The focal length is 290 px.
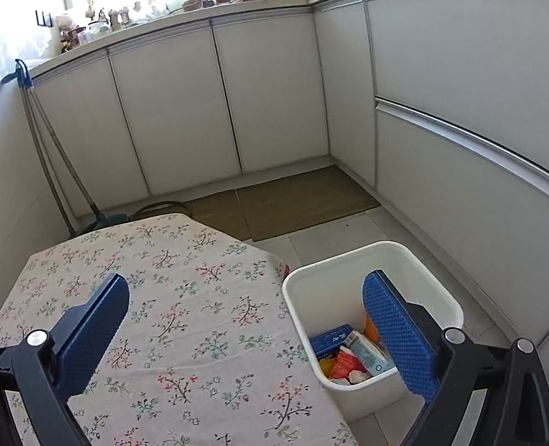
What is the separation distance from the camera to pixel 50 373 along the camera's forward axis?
0.172ft

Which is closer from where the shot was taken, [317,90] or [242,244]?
[242,244]

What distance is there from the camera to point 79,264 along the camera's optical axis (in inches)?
20.54

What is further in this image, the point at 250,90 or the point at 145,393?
the point at 250,90

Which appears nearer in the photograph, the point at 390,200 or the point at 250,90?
the point at 390,200

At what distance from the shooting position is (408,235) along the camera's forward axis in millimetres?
879

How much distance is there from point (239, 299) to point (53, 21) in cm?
166.2

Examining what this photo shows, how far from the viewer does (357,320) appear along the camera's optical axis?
1.863ft

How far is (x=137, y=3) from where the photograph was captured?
114.8cm

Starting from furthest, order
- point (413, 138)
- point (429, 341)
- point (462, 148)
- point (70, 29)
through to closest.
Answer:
point (70, 29) > point (413, 138) > point (462, 148) > point (429, 341)

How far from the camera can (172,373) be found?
1.091 feet

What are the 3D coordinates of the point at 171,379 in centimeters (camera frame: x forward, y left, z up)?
(32.5, 12.8, -20.8)

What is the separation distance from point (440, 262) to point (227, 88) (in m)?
0.950

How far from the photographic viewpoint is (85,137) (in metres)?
0.941

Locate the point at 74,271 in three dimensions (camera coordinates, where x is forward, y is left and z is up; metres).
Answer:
(0.506, 0.416, -0.113)

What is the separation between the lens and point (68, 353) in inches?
2.36

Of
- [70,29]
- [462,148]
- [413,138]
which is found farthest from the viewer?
[70,29]

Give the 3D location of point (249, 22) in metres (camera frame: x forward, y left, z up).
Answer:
(0.894, 0.078, 0.738)

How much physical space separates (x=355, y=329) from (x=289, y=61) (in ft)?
3.158

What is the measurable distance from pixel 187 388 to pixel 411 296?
1.239ft

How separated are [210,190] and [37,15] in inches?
49.83

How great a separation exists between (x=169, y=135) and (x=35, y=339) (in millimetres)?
1111

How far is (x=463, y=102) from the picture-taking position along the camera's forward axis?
46.7cm
